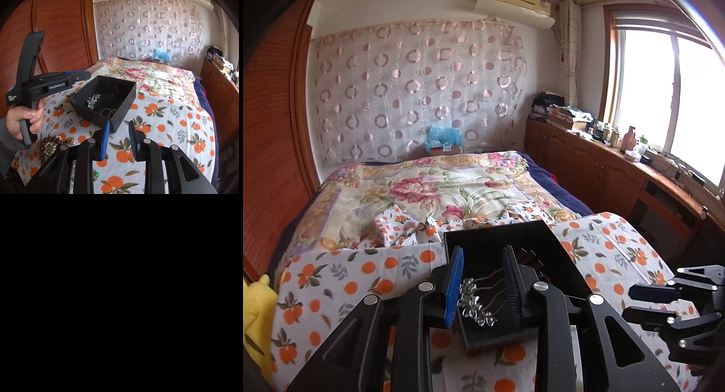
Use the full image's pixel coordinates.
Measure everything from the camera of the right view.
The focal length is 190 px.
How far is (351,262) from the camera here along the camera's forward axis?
209mm

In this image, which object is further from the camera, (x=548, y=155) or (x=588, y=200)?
(x=548, y=155)

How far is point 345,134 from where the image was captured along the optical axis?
141.0cm

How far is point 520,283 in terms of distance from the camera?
0.081m

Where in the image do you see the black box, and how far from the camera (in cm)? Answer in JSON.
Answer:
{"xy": [556, 250], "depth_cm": 20.2}

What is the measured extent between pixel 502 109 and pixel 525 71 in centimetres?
55.5

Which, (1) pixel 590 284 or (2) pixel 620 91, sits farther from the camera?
(2) pixel 620 91

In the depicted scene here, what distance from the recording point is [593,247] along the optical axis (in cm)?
27.0

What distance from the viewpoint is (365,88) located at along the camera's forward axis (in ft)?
4.086

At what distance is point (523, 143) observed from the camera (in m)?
2.160

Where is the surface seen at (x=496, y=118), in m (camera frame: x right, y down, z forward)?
(0.140, -0.949, 1.878)

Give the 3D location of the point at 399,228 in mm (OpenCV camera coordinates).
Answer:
(-320, 89, 650)

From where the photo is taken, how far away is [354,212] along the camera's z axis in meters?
0.716

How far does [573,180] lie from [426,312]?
1.711 meters

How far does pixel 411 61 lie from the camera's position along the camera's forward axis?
4.171 ft

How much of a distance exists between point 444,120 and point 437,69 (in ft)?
1.853

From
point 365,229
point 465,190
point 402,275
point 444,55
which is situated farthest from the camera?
point 444,55

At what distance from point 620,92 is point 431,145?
2.065 metres
